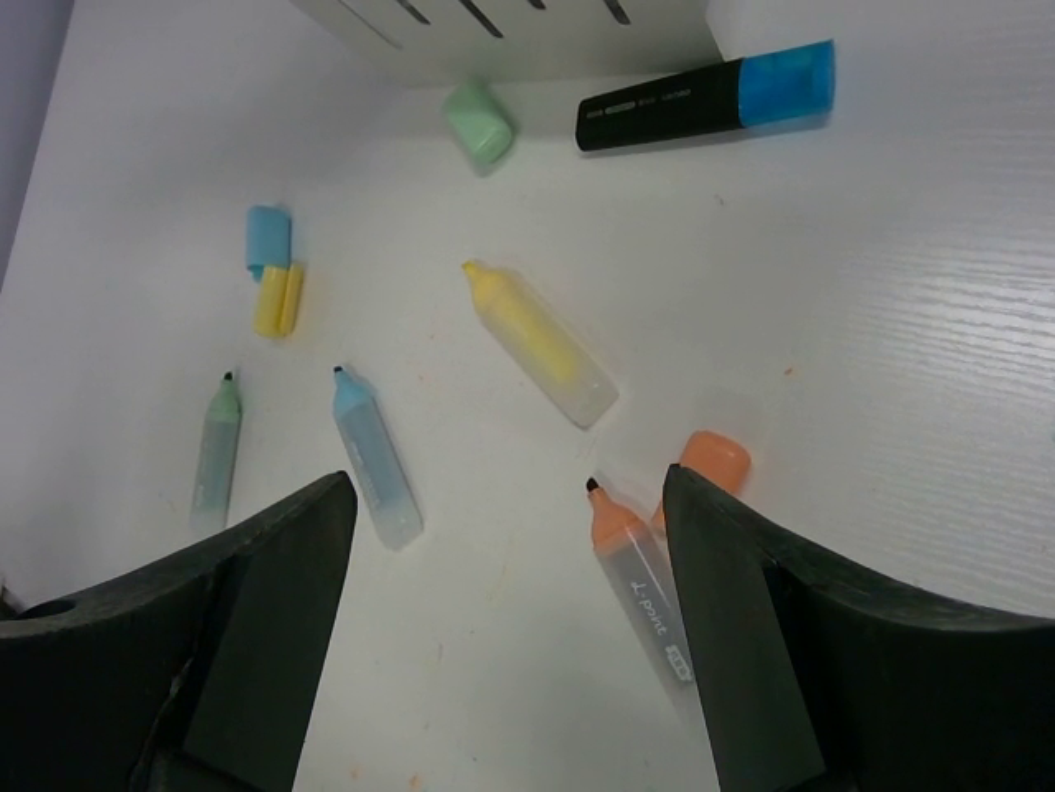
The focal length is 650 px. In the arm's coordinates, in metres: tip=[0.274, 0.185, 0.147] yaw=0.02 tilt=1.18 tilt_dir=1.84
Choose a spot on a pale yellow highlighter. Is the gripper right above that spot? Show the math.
Pale yellow highlighter: pixel (536, 347)
Spot straight below the gripper: (687, 513)
Offset right in the picture ~ -0.055 m
Offset up in the picture ~ 0.072 m
Picture right, in the arm's axes = (cos(yaw), sin(yaw)) = (cos(0.02), sin(0.02)) = (1.000, 0.020)
Picture up, in the arm's axes = (-sin(yaw), cos(yaw)) = (-0.020, 1.000)
Move = offset right * picture right + offset up * picture up = -0.055 * (1.000, 0.020) + 0.072 * (-0.020, 1.000) = (-0.056, 0.071) m
Target = tip + move = (0.274, 0.185) + (-0.056, 0.071) = (0.218, 0.256) m
Length of the move = sqrt((-0.056)**2 + 0.071**2) = 0.090 m
Lined up (within 0.02 m)? 0.090 >= 0.02, so no
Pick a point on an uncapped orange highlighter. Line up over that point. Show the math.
Uncapped orange highlighter: pixel (643, 586)
Spot straight below the gripper: (687, 513)
Offset right in the picture ~ -0.016 m
Offset up in the picture ~ -0.027 m
Picture right, in the arm's axes = (cos(yaw), sin(yaw)) = (cos(0.02), sin(0.02)) = (1.000, 0.020)
Picture up, in the arm's axes = (-sin(yaw), cos(yaw)) = (-0.020, 1.000)
Move = offset right * picture right + offset up * picture up = -0.016 * (1.000, 0.020) + (-0.027) * (-0.020, 1.000) = (-0.015, -0.027) m
Target = tip + move = (0.274, 0.185) + (-0.015, -0.027) = (0.259, 0.158) m
Length of the move = sqrt((-0.015)**2 + (-0.027)**2) = 0.031 m
Lined up before the move (within 0.02 m)? 0.031 >= 0.02, so no
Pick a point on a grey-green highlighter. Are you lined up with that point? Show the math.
Grey-green highlighter: pixel (215, 454)
Spot straight below the gripper: (687, 513)
Offset right in the picture ~ -0.281 m
Offset up in the picture ~ 0.047 m
Picture right, in the arm's axes = (cos(yaw), sin(yaw)) = (cos(0.02), sin(0.02)) = (1.000, 0.020)
Picture up, in the arm's axes = (-sin(yaw), cos(yaw)) = (-0.020, 1.000)
Move = offset right * picture right + offset up * picture up = -0.281 * (1.000, 0.020) + 0.047 * (-0.020, 1.000) = (-0.282, 0.041) m
Target = tip + move = (0.274, 0.185) + (-0.282, 0.041) = (-0.008, 0.226) m
Length of the move = sqrt((-0.282)**2 + 0.041**2) = 0.285 m
Lined up (within 0.02 m)? 0.285 >= 0.02, so no
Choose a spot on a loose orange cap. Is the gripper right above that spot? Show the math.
Loose orange cap: pixel (712, 462)
Spot straight below the gripper: (687, 513)
Offset right in the picture ~ 0.016 m
Offset up in the picture ~ 0.016 m
Picture right, in the arm's axes = (cos(yaw), sin(yaw)) = (cos(0.02), sin(0.02)) = (1.000, 0.020)
Picture up, in the arm's axes = (-sin(yaw), cos(yaw)) = (-0.020, 1.000)
Move = offset right * picture right + offset up * picture up = 0.016 * (1.000, 0.020) + 0.016 * (-0.020, 1.000) = (0.016, 0.016) m
Target = tip + move = (0.274, 0.185) + (0.016, 0.016) = (0.290, 0.201) m
Length of the move = sqrt(0.016**2 + 0.016**2) = 0.023 m
Lined up (within 0.02 m)? 0.023 >= 0.02, so no
